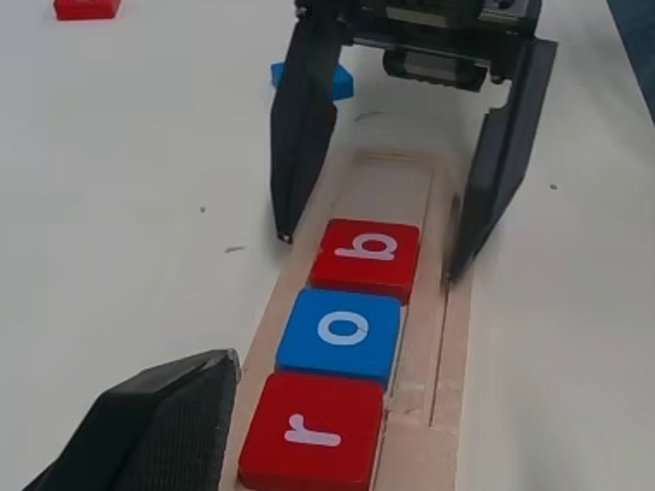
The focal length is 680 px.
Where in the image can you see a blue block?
(342, 85)

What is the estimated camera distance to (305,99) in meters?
0.227

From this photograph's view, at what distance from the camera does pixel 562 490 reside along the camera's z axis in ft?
0.528

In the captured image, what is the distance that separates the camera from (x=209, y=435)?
0.091m

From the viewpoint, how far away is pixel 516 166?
0.205 meters

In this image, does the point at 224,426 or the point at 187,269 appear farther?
the point at 187,269

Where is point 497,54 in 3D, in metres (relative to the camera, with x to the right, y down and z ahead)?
(0.055, -0.062, 0.220)

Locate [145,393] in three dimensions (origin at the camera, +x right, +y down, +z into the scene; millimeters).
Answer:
(-21, 17, 79)

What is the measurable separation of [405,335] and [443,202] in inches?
2.89

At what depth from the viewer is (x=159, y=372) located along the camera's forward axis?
0.088m

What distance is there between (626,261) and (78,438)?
0.204 metres

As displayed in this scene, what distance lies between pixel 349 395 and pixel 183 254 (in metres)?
0.095

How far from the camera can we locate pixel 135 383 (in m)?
0.084

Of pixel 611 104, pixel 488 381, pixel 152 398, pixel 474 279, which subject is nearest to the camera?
pixel 152 398

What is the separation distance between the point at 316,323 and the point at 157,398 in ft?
0.384

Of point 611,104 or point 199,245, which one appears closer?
point 199,245

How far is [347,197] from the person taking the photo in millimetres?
258

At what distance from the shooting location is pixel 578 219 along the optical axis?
24.8 centimetres
